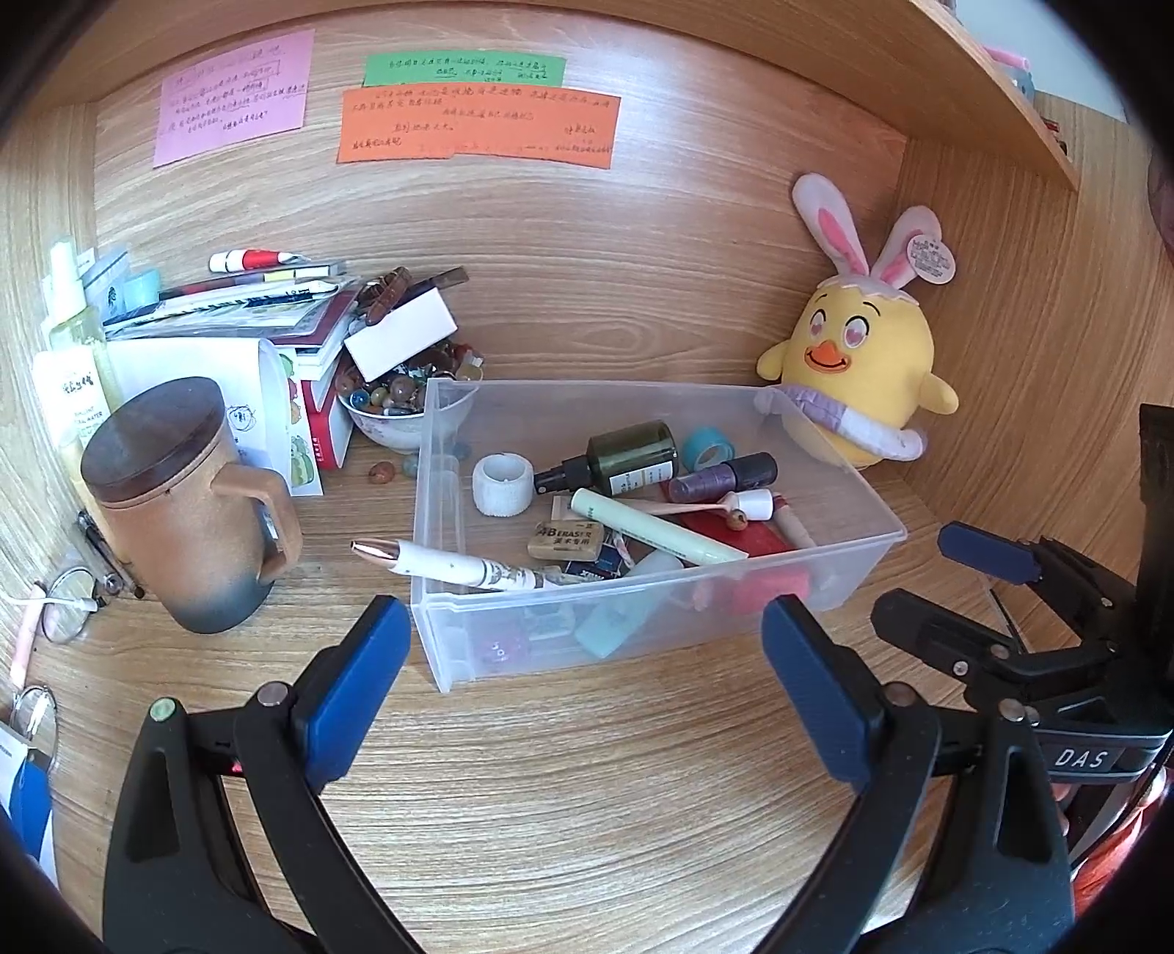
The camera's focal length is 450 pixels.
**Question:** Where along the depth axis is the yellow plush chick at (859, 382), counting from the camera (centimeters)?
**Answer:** ~31.8 centimeters.

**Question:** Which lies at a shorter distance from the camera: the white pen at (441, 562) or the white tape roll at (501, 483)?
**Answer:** The white pen.

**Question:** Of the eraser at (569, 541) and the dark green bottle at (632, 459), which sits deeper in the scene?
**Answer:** The dark green bottle.

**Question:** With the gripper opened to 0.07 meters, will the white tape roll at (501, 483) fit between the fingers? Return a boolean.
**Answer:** True

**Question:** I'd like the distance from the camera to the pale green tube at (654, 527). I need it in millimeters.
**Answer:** ~248 millimeters.

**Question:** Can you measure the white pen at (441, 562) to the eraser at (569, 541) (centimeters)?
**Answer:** ~10.9 centimeters.

